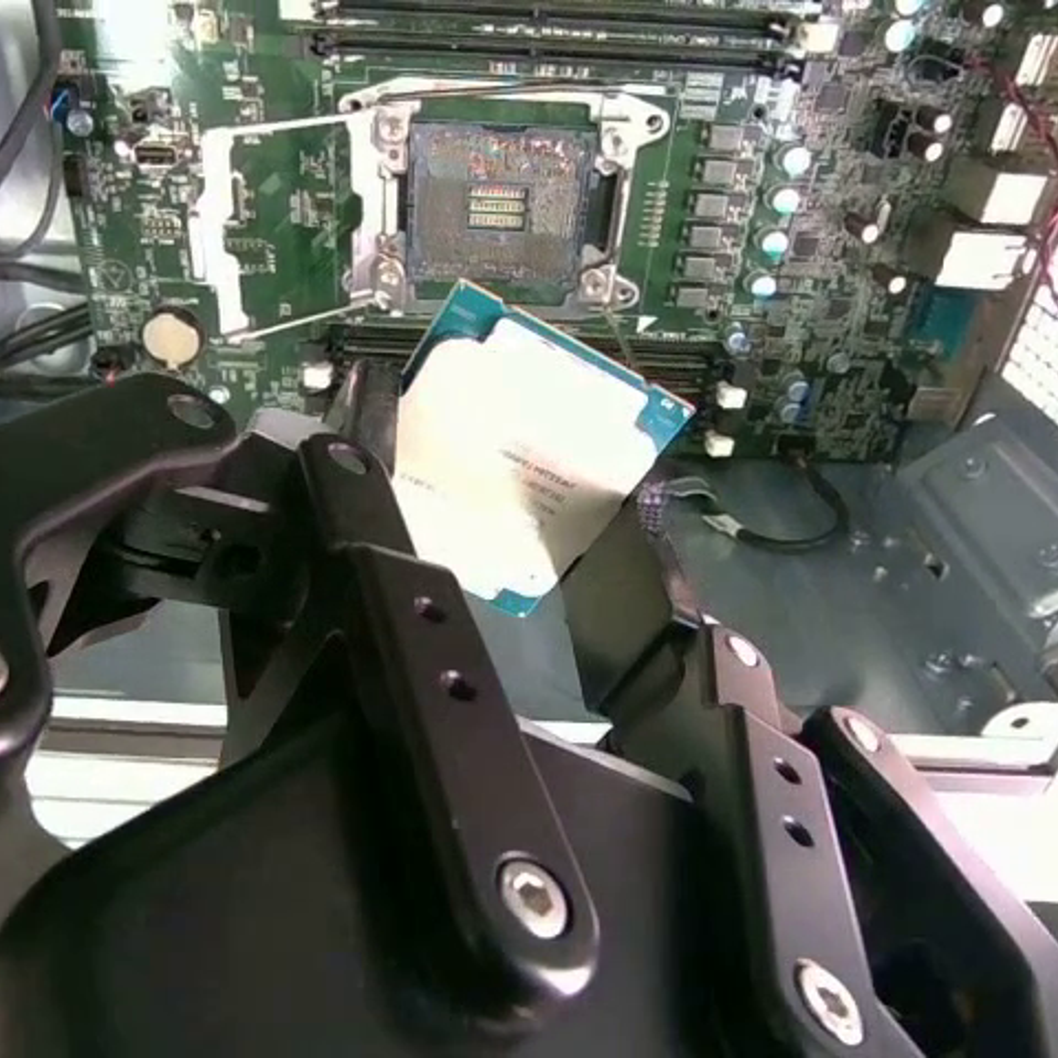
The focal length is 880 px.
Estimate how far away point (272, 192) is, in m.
0.287
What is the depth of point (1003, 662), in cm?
22.4
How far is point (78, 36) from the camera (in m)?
0.262
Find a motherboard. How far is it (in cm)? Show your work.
Location: (763, 199)
Edge pixels: (78, 230), (1034, 230)
Apparent span = 1034 - 78 = 956 px
True span ~ 30.4 cm
Depth = focal length * true span / apparent span = 880 * 30.4 / 956 = 28.0 cm
